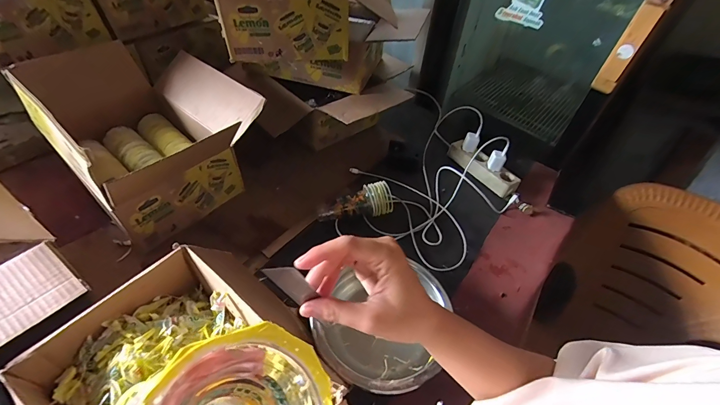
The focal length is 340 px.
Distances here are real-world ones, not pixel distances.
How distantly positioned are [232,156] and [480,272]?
1.873ft

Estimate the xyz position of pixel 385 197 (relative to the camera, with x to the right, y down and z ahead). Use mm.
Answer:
(56, -11, 740)

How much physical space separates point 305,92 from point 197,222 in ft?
1.397

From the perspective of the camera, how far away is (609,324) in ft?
3.310

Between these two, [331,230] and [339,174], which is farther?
[339,174]

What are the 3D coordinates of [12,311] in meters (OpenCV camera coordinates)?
(-0.445, 0.140, 0.430)

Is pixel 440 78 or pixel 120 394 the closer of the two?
pixel 120 394

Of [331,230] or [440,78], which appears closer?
[331,230]

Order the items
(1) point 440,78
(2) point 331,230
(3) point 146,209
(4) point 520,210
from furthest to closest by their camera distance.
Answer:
(1) point 440,78 > (4) point 520,210 > (2) point 331,230 > (3) point 146,209

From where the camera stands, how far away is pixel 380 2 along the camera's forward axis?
714 mm

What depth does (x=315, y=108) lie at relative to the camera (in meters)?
0.804

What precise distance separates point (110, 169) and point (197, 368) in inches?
29.68

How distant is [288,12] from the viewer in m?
0.623

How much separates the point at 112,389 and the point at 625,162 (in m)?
1.587

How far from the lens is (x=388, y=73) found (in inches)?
39.21

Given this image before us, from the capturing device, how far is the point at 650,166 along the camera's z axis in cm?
124.6

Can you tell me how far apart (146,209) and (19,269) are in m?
0.187

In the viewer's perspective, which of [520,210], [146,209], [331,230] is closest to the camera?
[146,209]

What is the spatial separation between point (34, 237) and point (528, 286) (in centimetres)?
83.9

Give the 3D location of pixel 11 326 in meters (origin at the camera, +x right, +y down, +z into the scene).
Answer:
(-0.433, 0.154, 0.418)

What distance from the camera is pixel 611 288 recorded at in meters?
1.000

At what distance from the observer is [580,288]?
1.033m

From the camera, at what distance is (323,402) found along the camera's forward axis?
0.485 feet
